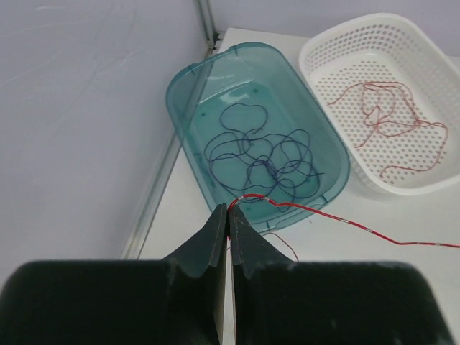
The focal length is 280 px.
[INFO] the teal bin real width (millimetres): 251
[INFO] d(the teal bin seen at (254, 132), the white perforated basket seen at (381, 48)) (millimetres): 329
